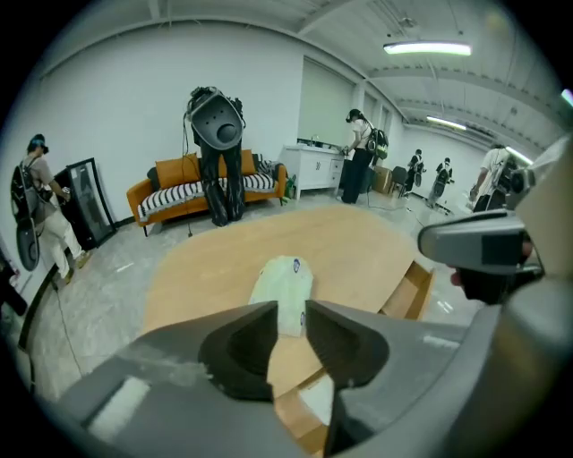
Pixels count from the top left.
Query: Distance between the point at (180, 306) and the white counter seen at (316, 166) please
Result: About 216.8 cm
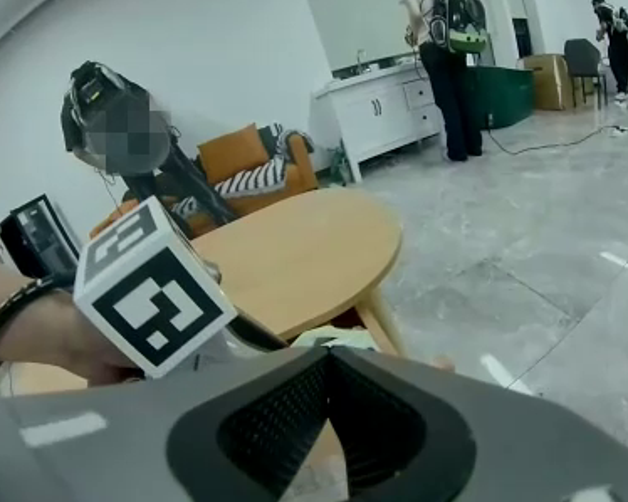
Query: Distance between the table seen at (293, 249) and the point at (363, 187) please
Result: About 149.4 cm
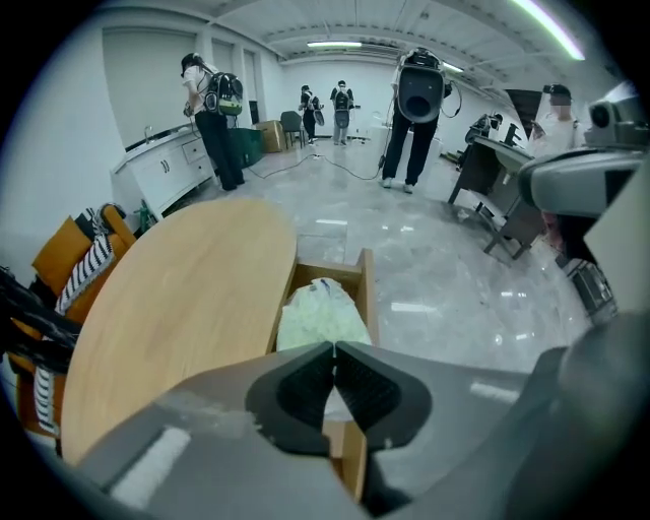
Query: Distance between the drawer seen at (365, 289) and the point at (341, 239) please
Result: About 70.7 cm
